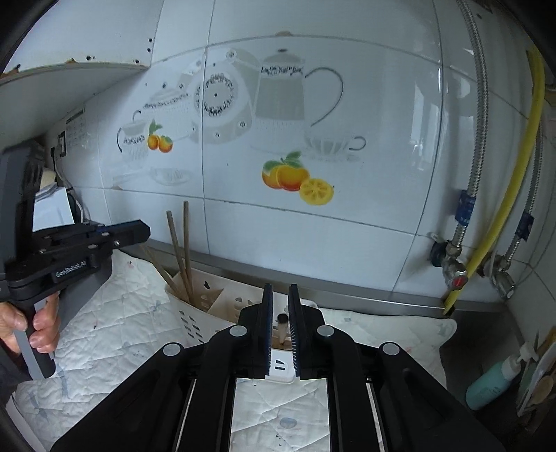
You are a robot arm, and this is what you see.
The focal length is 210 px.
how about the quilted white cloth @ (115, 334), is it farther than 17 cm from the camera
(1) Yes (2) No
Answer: 1
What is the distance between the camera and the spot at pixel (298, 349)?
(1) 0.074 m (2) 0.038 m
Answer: 1
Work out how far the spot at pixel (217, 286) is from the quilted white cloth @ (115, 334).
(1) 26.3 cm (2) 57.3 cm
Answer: 1
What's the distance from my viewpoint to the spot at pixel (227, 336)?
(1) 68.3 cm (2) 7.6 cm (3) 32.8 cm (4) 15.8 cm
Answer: 2
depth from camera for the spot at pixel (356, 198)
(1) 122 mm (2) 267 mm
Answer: 2
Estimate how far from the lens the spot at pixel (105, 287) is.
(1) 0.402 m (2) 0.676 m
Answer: 1
